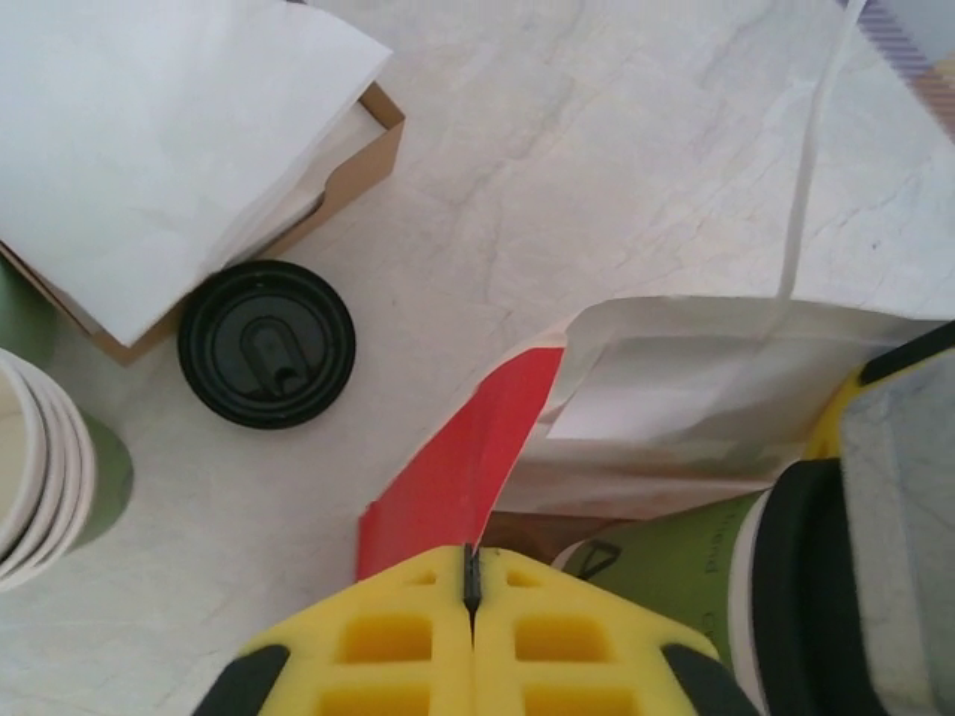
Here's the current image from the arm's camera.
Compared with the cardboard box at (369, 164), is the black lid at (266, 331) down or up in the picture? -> down
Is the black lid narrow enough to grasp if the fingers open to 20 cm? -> yes
